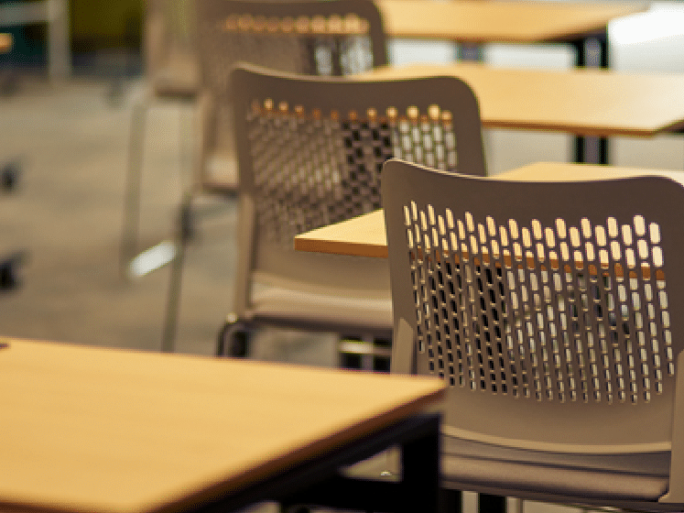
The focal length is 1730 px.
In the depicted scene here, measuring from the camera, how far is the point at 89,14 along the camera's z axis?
10.5 m

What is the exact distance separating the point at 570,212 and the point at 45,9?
26.5 feet

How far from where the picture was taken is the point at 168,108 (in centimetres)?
958

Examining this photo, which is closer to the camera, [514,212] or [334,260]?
[514,212]

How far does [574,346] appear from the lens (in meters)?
2.55

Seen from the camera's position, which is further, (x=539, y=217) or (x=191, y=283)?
(x=191, y=283)

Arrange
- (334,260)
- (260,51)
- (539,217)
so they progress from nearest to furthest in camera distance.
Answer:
(539,217) < (334,260) < (260,51)

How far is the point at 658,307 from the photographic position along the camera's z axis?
2.46 m

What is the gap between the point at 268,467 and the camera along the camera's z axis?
1771 millimetres

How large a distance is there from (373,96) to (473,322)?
2.57 feet

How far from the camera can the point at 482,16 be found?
543cm

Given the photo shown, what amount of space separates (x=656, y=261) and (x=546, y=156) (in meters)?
5.56

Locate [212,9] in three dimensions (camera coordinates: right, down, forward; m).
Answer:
(-0.33, -0.63, 4.49)

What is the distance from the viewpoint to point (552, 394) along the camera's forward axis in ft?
8.49

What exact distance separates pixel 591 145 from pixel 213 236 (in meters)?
2.35

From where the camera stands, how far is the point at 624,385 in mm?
2531

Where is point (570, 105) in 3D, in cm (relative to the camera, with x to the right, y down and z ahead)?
(52, -34, 394)

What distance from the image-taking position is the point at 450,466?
2676mm

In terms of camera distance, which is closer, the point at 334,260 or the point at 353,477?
the point at 353,477

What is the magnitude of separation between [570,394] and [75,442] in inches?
38.5

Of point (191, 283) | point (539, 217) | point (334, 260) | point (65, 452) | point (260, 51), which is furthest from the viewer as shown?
point (191, 283)

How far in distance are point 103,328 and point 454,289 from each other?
2.78 metres

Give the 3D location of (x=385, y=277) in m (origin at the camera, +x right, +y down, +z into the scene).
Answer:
(0.09, 0.04, 3.47)
